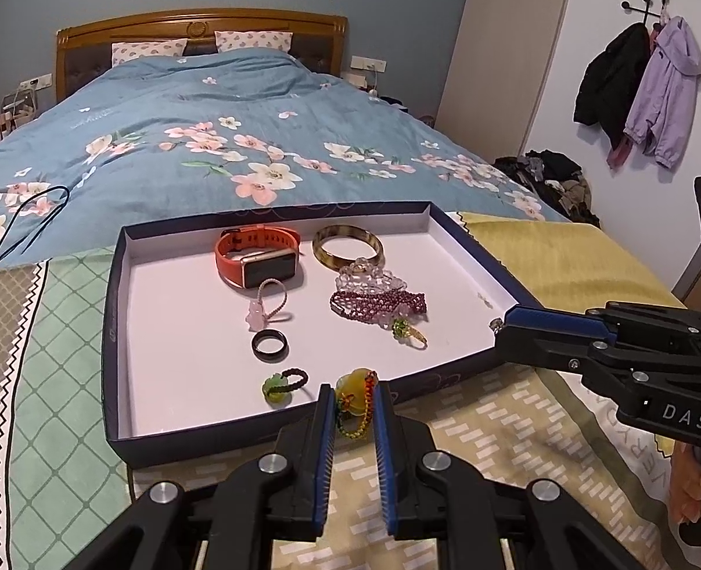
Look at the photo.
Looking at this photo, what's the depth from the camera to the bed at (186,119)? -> ~0.708 m
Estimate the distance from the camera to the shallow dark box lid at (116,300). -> ~0.196 m
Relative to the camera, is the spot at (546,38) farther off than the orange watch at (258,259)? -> Yep
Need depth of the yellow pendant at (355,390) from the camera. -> ~0.126 m
